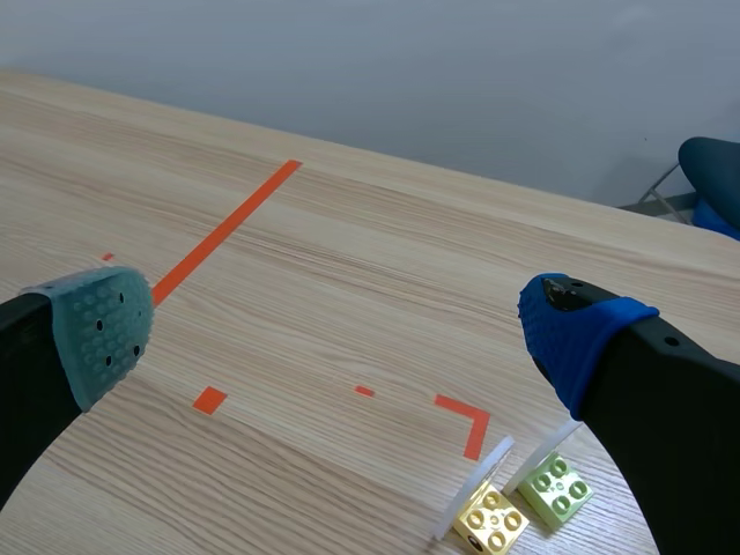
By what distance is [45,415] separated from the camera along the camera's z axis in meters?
0.08

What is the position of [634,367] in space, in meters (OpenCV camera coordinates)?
(0.044, 0.016, 0.077)

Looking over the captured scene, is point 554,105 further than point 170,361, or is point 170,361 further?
point 554,105

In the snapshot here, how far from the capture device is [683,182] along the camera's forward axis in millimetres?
1576

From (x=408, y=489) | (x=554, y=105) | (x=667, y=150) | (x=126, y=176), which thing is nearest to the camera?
(x=408, y=489)

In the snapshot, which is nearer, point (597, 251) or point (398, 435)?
point (398, 435)

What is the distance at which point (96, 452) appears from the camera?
0.32 metres

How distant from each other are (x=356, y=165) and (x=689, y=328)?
1.321 feet

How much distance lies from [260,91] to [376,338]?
804mm

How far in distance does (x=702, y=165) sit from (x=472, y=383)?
119.2cm

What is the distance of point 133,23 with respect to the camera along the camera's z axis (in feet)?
2.76

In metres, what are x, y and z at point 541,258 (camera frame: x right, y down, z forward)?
(0.170, -0.017, 0.467)

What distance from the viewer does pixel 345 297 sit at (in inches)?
16.76

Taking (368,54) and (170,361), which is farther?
(368,54)

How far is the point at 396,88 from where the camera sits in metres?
1.07

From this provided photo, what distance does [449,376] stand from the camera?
368 millimetres

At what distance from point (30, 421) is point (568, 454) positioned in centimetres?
33.3

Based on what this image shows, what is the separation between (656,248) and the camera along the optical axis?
1.576 feet

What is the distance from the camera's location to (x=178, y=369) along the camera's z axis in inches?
14.50

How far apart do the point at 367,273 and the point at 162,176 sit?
30.5cm

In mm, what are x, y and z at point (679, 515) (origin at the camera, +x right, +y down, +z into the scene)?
(47, 37, 69)

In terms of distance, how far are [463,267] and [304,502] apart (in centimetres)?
26.0

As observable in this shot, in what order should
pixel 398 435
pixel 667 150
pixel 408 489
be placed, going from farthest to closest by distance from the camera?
pixel 667 150 > pixel 398 435 > pixel 408 489
